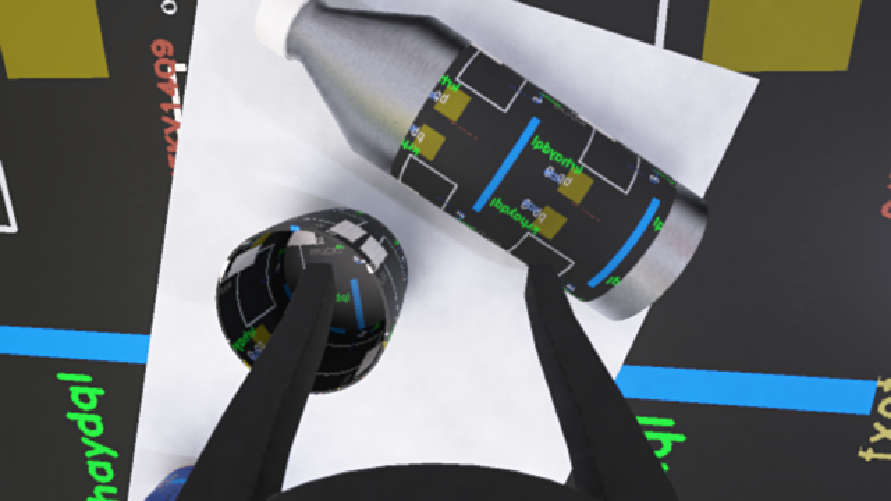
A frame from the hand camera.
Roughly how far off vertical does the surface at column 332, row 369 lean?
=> 3°
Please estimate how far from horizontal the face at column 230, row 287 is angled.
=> 89°
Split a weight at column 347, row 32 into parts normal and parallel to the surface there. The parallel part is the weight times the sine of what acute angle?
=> 37°
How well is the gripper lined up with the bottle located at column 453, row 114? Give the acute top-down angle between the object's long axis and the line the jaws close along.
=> 32°
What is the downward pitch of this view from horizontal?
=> 72°
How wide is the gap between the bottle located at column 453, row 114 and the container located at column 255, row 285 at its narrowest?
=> 1.1 in
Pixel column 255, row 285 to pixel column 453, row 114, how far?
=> 5.3 in
